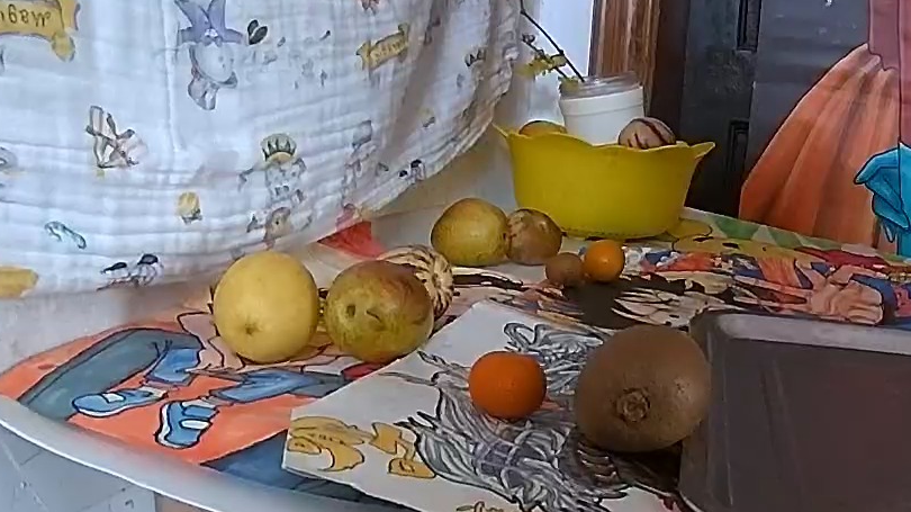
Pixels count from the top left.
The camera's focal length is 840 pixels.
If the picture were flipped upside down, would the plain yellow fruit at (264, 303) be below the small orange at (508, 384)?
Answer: yes
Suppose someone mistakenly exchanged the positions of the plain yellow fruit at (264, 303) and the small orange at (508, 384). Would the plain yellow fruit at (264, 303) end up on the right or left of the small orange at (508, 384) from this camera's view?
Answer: right
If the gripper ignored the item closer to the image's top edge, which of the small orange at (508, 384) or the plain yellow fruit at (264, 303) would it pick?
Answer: the small orange
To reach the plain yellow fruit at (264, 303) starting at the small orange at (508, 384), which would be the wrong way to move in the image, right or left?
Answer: right
